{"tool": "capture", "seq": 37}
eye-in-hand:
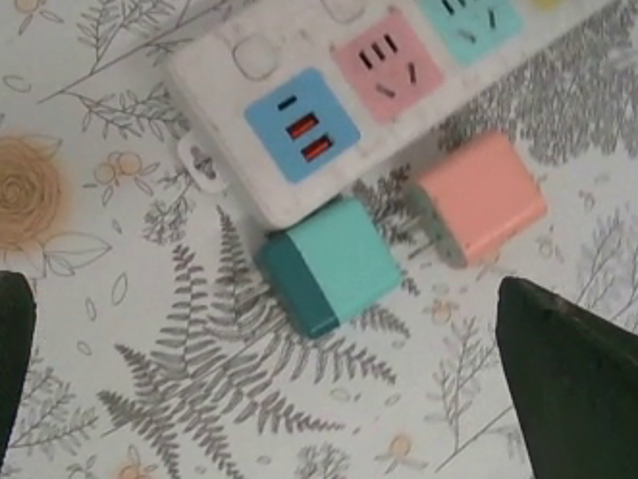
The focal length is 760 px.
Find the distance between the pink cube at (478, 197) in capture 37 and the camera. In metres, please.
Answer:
0.298 m
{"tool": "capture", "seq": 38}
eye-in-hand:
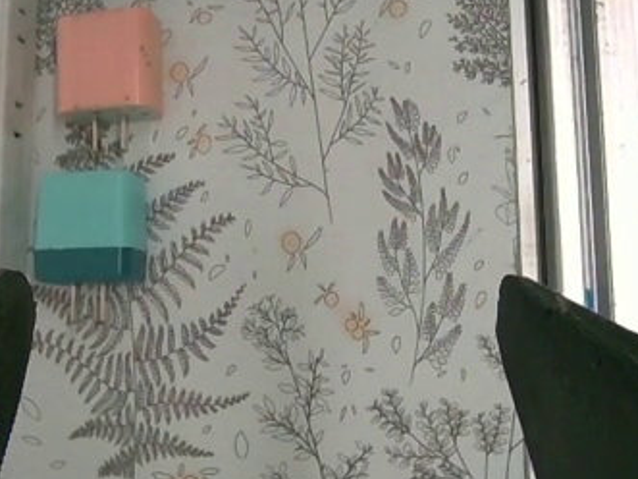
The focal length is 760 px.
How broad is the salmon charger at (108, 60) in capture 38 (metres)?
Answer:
0.044 m
